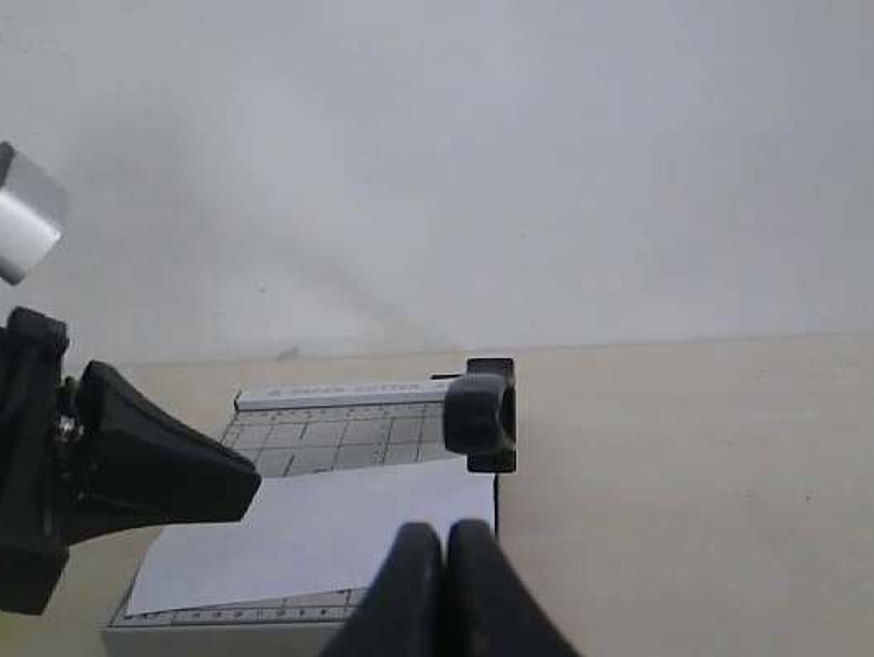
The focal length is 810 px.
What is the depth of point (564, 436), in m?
0.563
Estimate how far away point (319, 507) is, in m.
0.448
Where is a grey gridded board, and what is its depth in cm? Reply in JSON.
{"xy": [327, 428], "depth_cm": 52.9}
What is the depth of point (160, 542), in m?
0.436
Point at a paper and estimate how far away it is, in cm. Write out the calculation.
Location: (315, 532)
Edge pixels: (147, 555), (493, 509)
Apparent size = √((493 - 147)² + (555 - 509)²) = 349 px
Physical size ≈ 18.2 cm
Distance = focal length · physical size / apparent size = 810 · 18.2 / 349 = 42.2 cm
